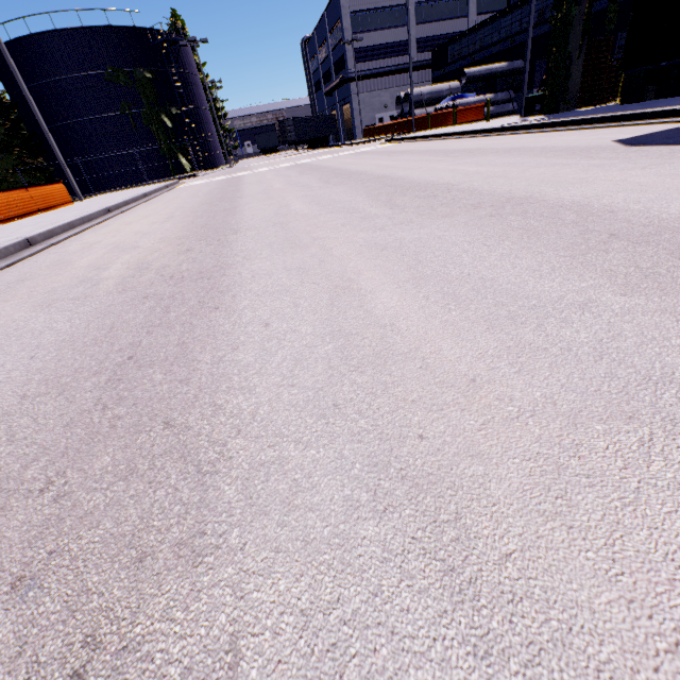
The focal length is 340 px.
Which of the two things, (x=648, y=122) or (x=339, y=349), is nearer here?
(x=339, y=349)

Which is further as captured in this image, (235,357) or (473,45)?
(473,45)

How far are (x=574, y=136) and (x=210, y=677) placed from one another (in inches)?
485

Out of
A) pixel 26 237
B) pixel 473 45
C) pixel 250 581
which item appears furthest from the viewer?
pixel 473 45

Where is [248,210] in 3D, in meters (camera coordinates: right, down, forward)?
(-1.96, -2.75, 7.24)

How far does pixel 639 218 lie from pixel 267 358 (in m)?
3.39

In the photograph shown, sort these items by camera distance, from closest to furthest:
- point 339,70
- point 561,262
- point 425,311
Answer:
1. point 425,311
2. point 561,262
3. point 339,70

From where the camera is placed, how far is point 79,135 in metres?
31.9

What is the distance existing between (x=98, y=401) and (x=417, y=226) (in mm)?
3436

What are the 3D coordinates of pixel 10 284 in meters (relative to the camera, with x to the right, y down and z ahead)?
(-4.73, -0.80, 4.88)

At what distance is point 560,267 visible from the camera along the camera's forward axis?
238cm

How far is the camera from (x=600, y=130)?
30.8ft

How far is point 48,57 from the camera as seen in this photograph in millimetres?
29016

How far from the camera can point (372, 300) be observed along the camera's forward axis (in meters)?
2.43

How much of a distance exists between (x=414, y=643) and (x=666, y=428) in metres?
1.09

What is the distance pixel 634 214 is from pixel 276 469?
3779 millimetres

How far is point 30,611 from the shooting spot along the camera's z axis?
0.99m

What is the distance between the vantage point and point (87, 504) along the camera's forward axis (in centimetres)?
129

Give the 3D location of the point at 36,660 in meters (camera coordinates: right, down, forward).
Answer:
(-0.79, 0.84, 0.89)

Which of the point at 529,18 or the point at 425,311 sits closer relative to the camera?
the point at 425,311

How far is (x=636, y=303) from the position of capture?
184 centimetres

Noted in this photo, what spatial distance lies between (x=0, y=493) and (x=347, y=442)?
146 centimetres

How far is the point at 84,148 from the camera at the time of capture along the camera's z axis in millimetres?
32438
